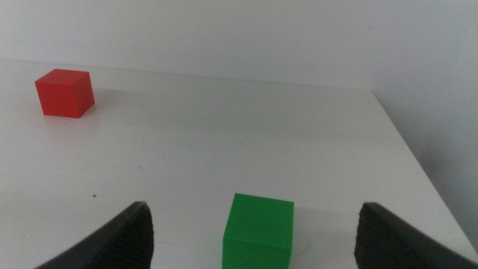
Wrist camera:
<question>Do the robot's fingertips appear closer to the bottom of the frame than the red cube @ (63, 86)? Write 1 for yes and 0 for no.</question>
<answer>1</answer>
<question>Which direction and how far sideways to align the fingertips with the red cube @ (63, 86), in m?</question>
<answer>0.245 left</answer>
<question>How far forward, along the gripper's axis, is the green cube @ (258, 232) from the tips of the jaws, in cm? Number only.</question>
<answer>10.9</answer>
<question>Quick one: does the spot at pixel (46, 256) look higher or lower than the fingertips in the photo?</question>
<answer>lower</answer>
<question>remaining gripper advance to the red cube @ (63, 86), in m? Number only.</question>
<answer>0.353</answer>
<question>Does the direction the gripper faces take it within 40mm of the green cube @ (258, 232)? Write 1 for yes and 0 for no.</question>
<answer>0</answer>
